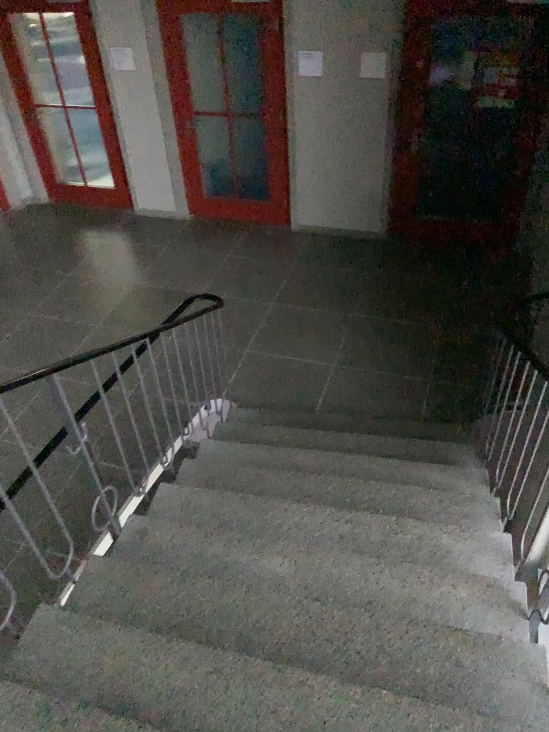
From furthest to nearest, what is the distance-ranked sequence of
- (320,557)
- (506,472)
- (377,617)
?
(506,472), (320,557), (377,617)

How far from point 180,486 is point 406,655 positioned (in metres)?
1.42

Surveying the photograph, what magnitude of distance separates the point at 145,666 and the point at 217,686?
0.74 ft

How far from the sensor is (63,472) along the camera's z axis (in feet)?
10.0

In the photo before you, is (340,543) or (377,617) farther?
(340,543)

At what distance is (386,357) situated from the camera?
4.79 meters

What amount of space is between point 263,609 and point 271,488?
955 millimetres

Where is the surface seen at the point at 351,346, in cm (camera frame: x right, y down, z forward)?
(64, -10, 497)

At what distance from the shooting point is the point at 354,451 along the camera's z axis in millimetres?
3582

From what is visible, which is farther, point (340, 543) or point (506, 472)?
point (506, 472)

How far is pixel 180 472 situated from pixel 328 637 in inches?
54.9

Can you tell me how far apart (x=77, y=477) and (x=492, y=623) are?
193 centimetres

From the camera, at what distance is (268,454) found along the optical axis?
348 centimetres

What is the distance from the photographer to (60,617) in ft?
6.41

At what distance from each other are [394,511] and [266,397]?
5.57 feet

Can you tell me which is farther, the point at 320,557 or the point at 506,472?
the point at 506,472

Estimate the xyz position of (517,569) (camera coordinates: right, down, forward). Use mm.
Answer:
(975, 842, 2418)

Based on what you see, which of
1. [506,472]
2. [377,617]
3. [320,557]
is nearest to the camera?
[377,617]

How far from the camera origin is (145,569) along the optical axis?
7.50 feet

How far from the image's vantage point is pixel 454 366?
15.3ft

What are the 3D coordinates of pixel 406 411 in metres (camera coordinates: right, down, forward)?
(0.93, 0.37, 4.23)

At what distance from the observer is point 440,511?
287 centimetres

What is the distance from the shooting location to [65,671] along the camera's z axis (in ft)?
5.81
